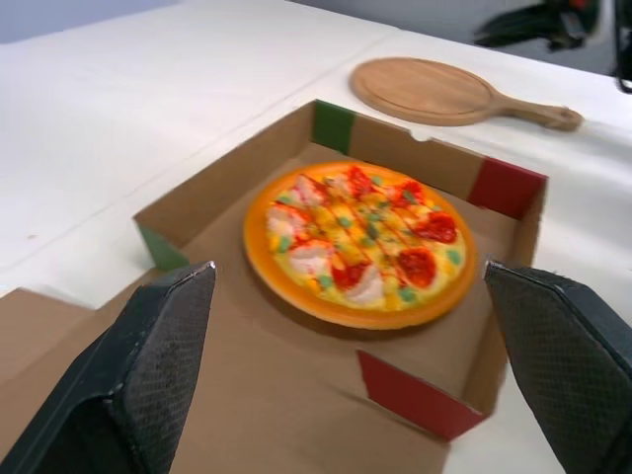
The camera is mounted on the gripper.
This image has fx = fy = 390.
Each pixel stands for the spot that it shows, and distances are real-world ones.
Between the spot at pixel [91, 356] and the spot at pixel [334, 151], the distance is 35 cm.
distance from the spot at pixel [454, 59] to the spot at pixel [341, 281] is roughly 55 cm
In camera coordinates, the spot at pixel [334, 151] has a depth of 39 cm.
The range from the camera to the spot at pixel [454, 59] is 63 cm.
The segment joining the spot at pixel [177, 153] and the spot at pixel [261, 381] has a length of 25 cm.
